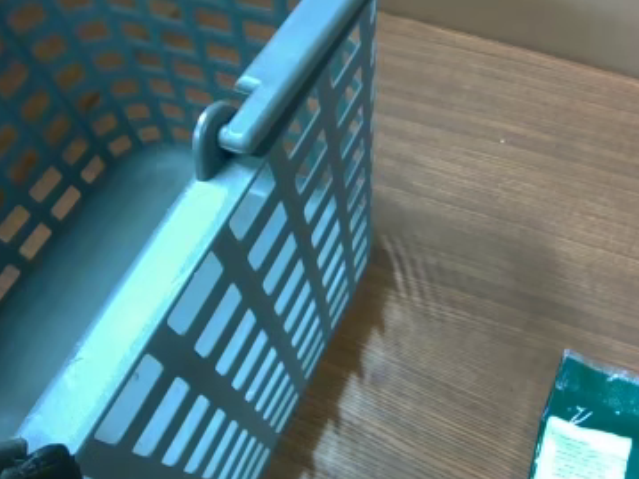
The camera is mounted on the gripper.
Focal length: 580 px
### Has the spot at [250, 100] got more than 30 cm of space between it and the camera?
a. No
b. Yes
a.

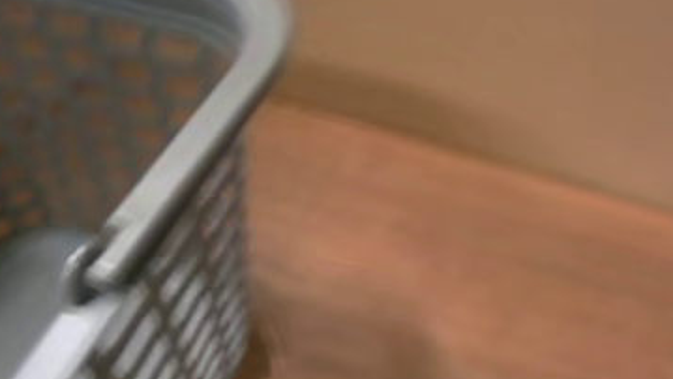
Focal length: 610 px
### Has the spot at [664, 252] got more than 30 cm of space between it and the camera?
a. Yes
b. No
a.

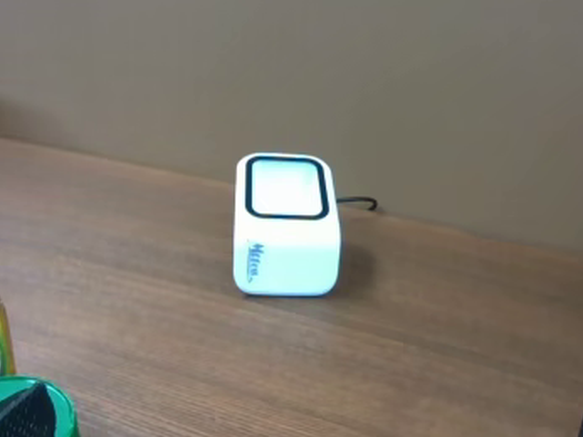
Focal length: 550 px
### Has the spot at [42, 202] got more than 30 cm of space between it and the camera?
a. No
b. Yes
b.

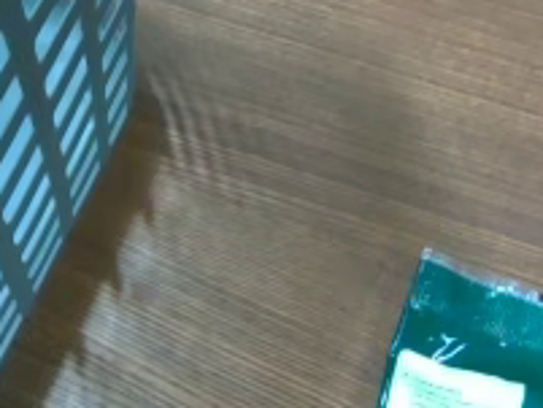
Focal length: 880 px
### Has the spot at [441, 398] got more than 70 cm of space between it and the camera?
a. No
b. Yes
a.

